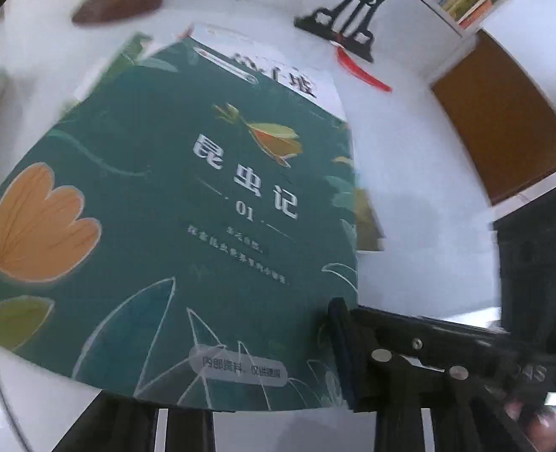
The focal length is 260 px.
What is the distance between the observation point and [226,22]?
0.268 m

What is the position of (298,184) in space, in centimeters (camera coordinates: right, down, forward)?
(1.2, -2.5, 15.6)

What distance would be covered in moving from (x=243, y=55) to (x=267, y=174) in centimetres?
13.4

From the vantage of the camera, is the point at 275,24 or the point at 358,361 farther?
the point at 275,24

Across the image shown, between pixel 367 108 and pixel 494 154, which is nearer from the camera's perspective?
pixel 367 108

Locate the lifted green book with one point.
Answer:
(168, 210)

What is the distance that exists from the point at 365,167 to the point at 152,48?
0.230 m

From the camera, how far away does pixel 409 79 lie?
0.450 m

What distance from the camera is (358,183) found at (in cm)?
22.3

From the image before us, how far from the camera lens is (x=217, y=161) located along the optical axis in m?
0.131

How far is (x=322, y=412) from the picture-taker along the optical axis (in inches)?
5.05

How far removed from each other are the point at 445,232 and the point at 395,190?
89 millimetres

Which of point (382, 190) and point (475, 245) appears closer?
point (382, 190)

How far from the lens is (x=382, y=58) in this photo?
0.436 m

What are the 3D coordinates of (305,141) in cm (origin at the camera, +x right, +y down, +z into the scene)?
(1.9, -6.1, 17.8)

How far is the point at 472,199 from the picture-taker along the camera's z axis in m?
0.344

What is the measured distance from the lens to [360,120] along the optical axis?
0.274m

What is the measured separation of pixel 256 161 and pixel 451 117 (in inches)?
22.39
